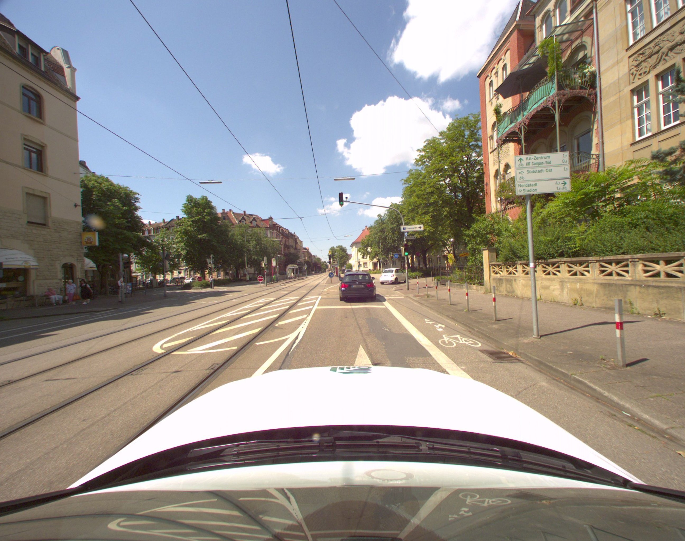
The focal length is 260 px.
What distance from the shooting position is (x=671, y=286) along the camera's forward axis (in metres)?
5.35

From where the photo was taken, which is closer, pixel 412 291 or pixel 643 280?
pixel 643 280

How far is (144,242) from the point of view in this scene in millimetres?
33386

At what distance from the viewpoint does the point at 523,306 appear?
7810mm

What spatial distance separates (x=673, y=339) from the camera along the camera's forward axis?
4.21m

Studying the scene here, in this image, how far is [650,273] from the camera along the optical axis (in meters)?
5.78

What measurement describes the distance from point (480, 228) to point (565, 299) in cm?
536

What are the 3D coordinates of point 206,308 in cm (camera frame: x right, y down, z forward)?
(-656, 180, 1192)

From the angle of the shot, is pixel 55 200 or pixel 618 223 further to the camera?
pixel 55 200

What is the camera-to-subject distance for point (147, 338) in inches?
248

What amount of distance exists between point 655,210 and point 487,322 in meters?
5.73

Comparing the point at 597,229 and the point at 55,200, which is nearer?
the point at 597,229

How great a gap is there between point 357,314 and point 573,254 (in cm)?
716

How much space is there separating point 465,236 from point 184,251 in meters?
35.6

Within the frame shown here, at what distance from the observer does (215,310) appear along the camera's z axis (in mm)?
10951

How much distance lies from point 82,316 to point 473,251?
19894mm

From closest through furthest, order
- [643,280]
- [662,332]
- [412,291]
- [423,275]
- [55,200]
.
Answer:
[662,332] → [643,280] → [412,291] → [55,200] → [423,275]

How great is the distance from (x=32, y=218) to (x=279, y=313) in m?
19.9

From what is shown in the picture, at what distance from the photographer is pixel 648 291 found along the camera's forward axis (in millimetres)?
5759

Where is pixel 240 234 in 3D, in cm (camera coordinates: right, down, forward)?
(-2339, -740, 5589)

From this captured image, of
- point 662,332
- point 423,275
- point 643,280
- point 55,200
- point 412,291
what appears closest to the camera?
point 662,332

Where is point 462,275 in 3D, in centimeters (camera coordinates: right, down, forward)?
(687, 39, 1530)

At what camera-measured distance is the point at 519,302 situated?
8674mm
